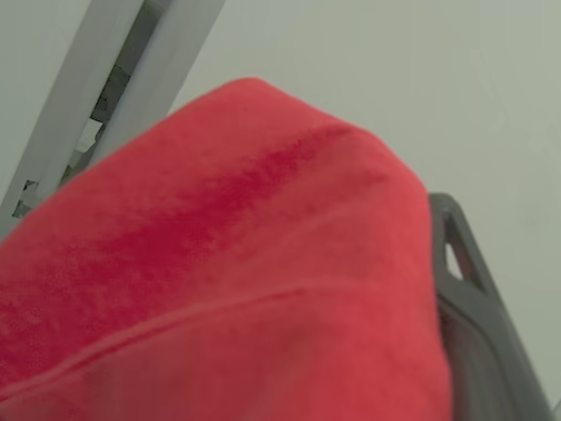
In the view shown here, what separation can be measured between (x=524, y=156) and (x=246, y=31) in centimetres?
41.7

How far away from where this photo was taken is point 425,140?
616mm

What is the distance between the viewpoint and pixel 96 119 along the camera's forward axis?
49.5cm

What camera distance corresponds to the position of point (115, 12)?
1.491ft

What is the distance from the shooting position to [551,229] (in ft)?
2.57

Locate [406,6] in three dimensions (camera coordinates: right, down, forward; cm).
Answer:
(12.4, -20.5, 52.2)

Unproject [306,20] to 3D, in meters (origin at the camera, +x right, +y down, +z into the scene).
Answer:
(0.023, -0.175, 0.499)

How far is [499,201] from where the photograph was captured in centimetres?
71.0

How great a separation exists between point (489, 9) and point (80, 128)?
42.2 cm

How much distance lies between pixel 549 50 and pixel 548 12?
0.163 ft

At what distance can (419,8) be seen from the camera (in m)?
0.53

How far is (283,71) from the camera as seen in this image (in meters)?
0.52

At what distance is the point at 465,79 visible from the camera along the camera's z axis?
0.59 m

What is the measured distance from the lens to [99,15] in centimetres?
45.2

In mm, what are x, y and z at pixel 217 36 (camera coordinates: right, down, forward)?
(-54, -152, 486)

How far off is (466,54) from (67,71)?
0.39 m
